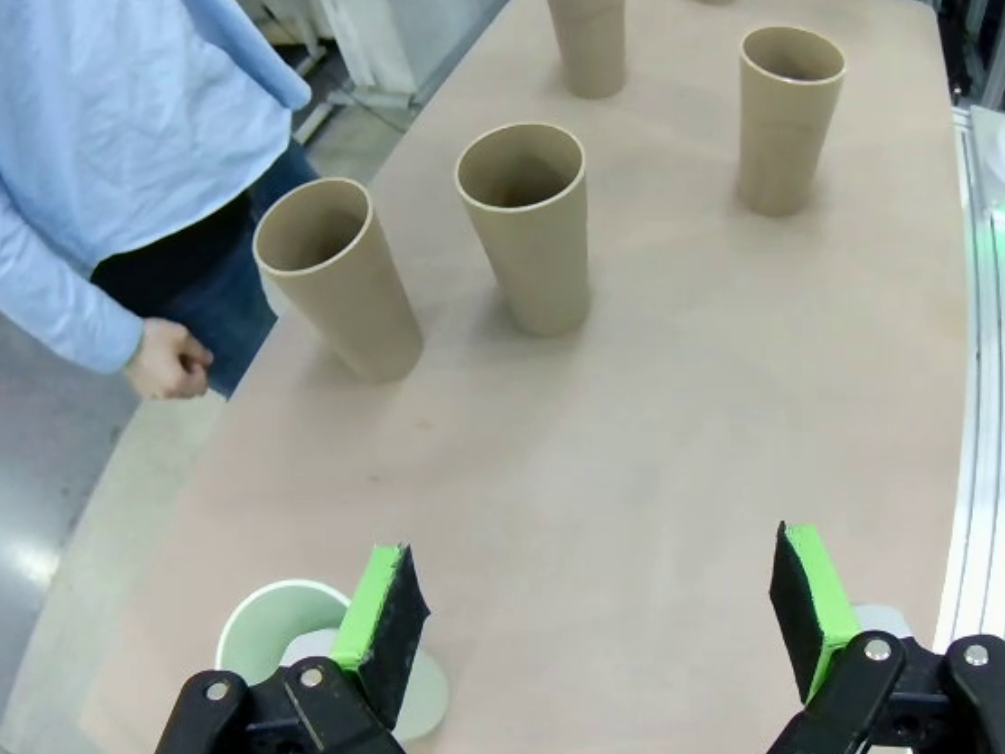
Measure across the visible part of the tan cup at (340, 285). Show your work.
Actual size ≈ 7.5 cm
Endpoints: (294, 304), (393, 265)
Size in the image = √((393 - 294)² + (304 - 265)²) = 106 px
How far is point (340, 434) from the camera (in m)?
0.52
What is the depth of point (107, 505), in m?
1.58
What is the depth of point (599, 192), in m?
0.62
